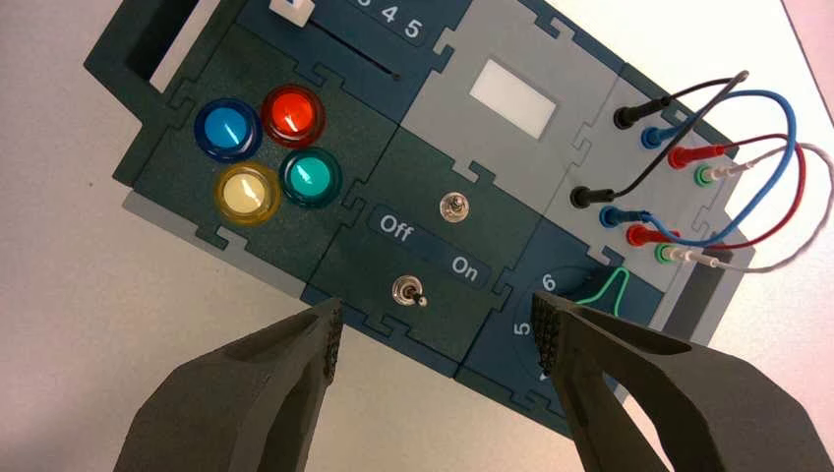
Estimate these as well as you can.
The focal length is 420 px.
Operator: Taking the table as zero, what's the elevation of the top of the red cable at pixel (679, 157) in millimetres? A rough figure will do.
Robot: 115
